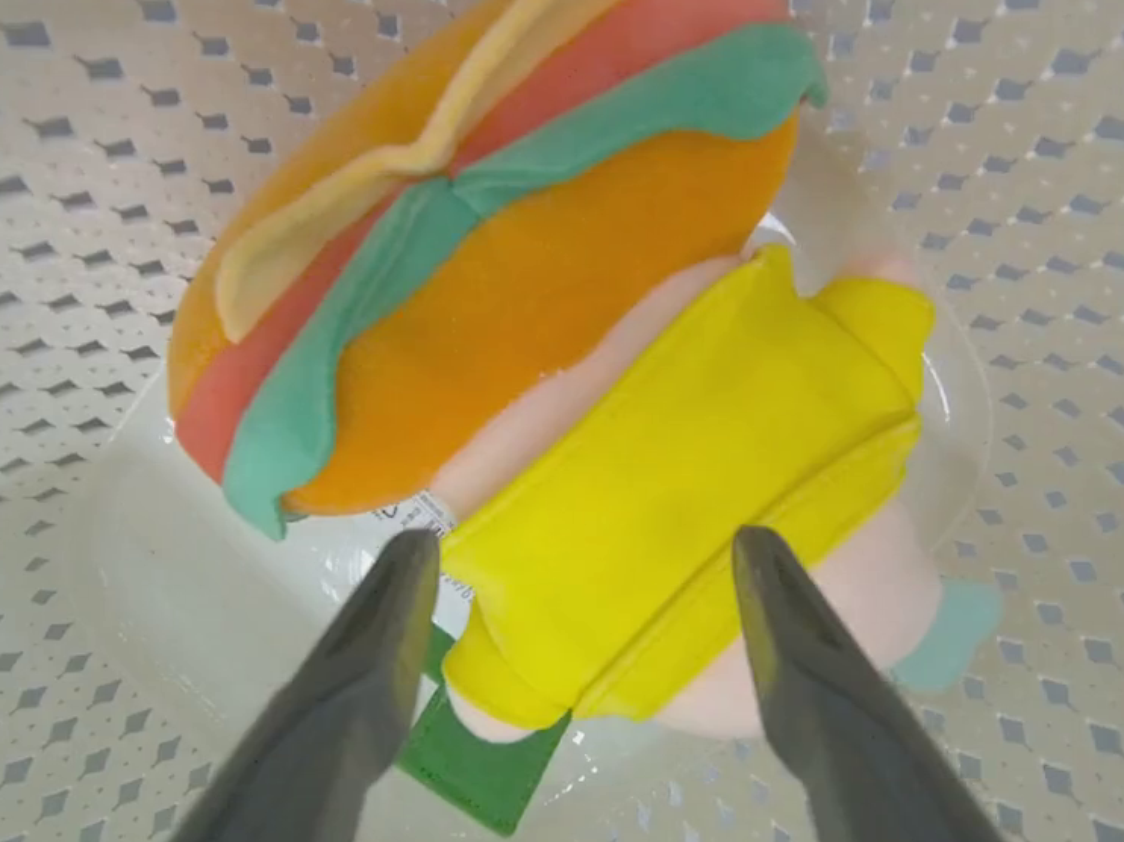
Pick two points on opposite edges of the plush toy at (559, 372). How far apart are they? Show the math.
True size ≈ 14.3 cm
Opposite edges: (189, 455), (920, 293)
Size in the image = sqrt((920 - 189)^2 + (455 - 293)^2) = 749 px
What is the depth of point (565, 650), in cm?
13.5
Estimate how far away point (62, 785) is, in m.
0.199
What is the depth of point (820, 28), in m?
0.150
